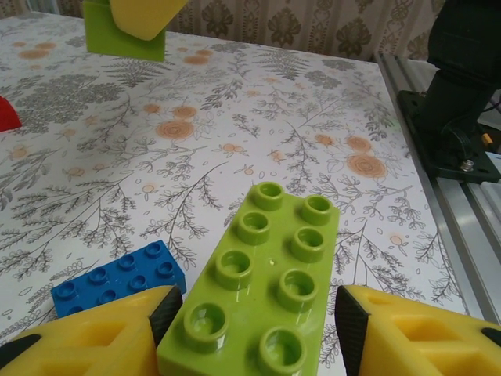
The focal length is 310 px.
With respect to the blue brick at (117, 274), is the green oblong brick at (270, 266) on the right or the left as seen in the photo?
Right
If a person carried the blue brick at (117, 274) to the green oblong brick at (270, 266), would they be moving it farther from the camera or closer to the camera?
Closer
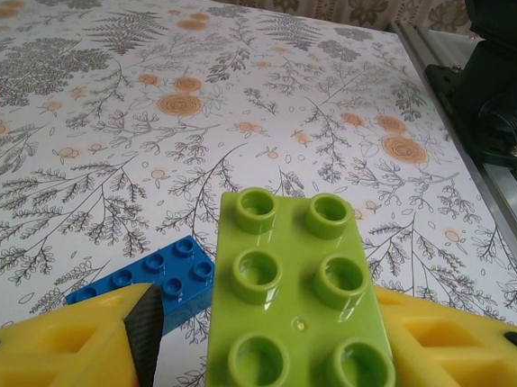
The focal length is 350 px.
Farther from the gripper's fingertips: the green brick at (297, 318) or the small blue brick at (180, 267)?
The small blue brick
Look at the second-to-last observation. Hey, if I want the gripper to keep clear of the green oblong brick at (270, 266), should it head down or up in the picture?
Down
